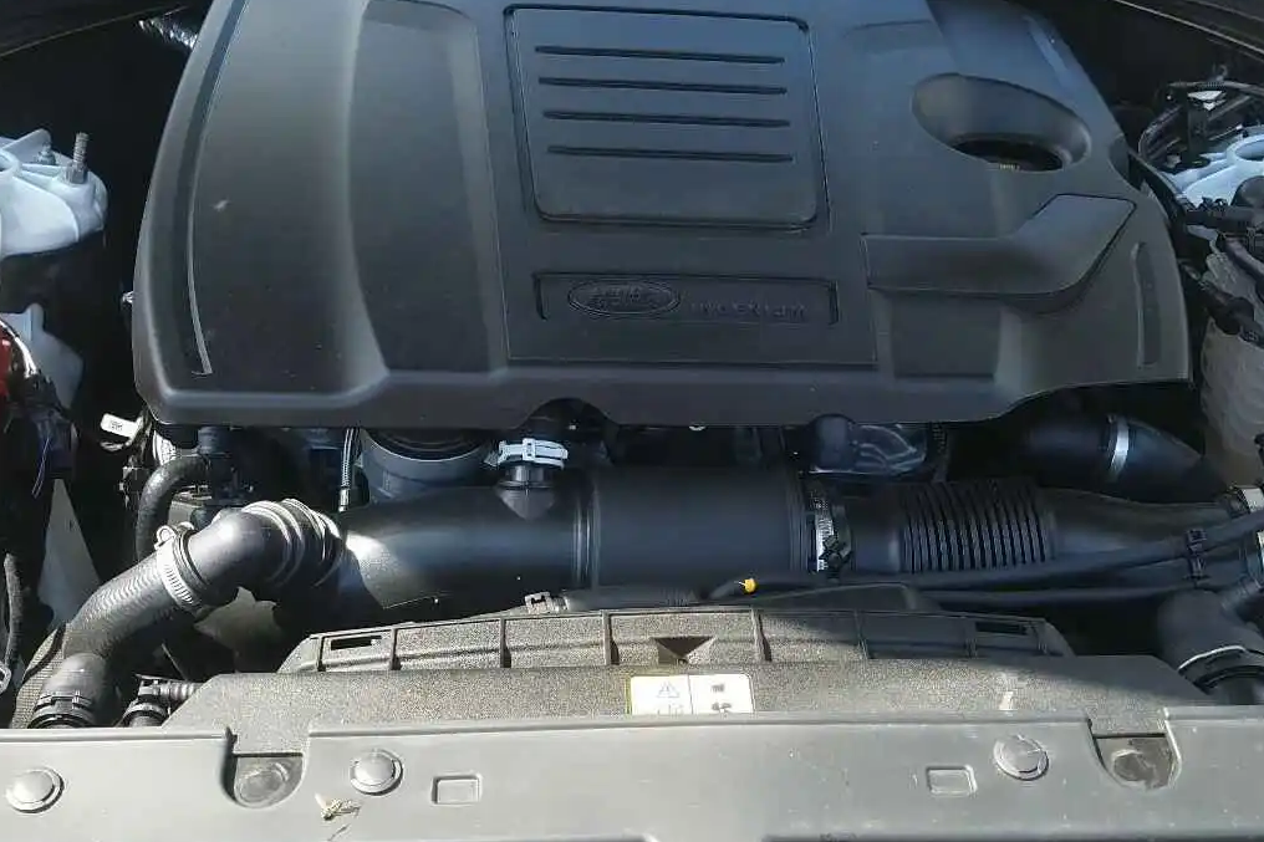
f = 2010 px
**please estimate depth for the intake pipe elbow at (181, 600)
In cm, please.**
Seen from the camera, the intake pipe elbow at (181, 600) lies at a depth of 120.4 centimetres.

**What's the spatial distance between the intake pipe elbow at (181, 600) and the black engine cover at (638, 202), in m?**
Between the intake pipe elbow at (181, 600) and the black engine cover at (638, 202), the distance is 0.366 metres.

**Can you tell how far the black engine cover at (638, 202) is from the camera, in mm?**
From the lens, the black engine cover at (638, 202) is about 1222 millimetres away.

